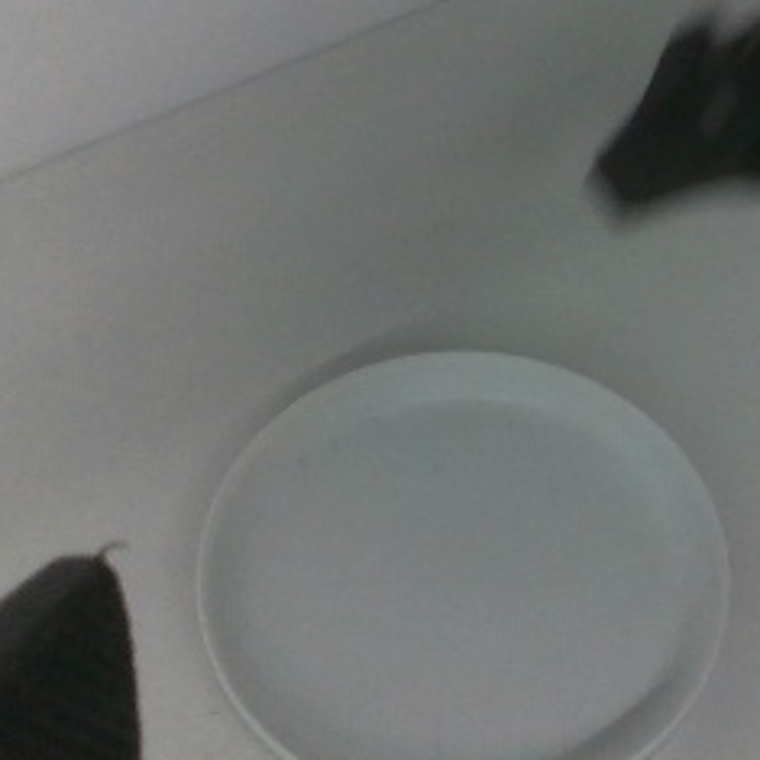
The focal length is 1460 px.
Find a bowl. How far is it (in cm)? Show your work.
Pixel: (464, 570)
Edges: (198, 586), (729, 586)
Size in the image = 729 − 198 = 531 px
Real size ≈ 19.3 cm
Distance from the camera = focal length × real size / size in the image = 1460 × 19.3 / 531 = 53.1 cm
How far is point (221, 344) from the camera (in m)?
0.618
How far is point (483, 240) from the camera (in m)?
0.665
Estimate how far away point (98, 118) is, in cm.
68.6
